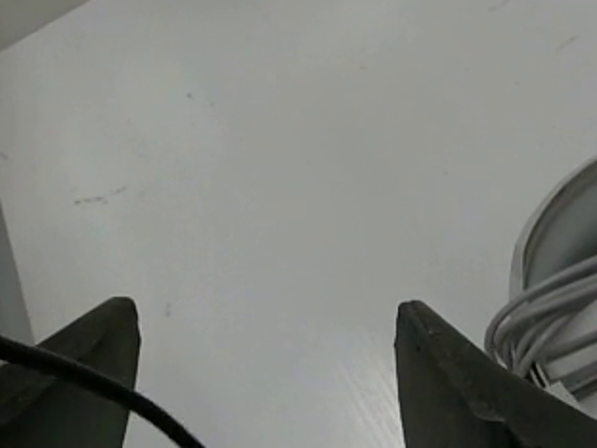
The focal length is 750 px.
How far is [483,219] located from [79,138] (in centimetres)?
31.8

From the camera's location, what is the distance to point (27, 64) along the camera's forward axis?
2.173ft

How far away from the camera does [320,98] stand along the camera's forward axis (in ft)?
1.672

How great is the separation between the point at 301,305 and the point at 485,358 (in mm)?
303

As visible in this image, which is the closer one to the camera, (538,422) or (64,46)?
(538,422)

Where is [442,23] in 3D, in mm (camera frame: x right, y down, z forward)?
(99, -138, 517)

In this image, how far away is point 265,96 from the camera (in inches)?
20.89

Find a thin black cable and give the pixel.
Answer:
(180, 441)

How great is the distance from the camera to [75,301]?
466 mm

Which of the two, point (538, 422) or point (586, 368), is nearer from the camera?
point (538, 422)

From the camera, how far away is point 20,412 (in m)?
0.088

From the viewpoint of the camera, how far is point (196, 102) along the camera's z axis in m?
0.551

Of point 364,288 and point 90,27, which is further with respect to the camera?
point 90,27

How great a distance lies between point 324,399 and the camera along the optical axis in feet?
1.215

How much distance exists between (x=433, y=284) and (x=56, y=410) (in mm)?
309

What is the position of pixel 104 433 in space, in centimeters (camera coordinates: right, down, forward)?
(-3.2, 3.5, 12.4)

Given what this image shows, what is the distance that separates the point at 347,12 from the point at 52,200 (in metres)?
0.256

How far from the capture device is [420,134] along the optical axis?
45.9cm
